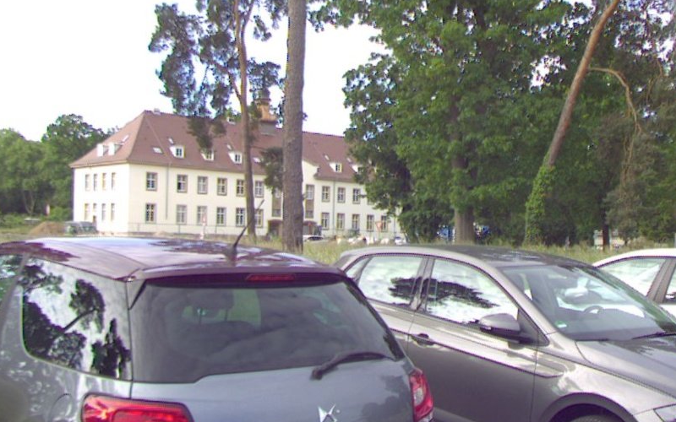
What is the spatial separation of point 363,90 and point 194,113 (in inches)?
770

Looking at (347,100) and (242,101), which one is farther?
(347,100)

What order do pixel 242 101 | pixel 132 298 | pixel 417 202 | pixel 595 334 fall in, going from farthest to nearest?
pixel 417 202, pixel 242 101, pixel 595 334, pixel 132 298

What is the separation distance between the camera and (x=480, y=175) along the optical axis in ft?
143

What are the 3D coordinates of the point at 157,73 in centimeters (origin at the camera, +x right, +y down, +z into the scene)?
(-1091, -804, 5190)

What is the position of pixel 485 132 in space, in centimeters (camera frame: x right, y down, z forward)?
(824, -417, 4655)

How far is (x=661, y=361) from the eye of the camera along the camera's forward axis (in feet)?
14.7

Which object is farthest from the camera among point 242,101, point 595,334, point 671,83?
point 242,101

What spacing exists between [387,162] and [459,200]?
2838cm

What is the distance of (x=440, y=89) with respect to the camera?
4212 cm

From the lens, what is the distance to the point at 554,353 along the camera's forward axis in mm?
4689

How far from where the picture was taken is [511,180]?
4270 cm

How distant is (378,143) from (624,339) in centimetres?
6728

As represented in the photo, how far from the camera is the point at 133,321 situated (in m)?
3.00

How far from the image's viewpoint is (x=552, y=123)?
4721cm

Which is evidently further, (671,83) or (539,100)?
(539,100)

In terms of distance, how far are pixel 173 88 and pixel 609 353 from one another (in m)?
49.7

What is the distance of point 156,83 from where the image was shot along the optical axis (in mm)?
52759

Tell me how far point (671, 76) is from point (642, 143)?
3.48m

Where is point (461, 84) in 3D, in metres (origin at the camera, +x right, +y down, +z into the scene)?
(6.15, -6.00, 41.57)

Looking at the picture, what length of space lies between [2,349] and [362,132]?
7292cm

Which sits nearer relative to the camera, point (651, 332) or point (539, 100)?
point (651, 332)

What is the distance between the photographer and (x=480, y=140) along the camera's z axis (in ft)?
146
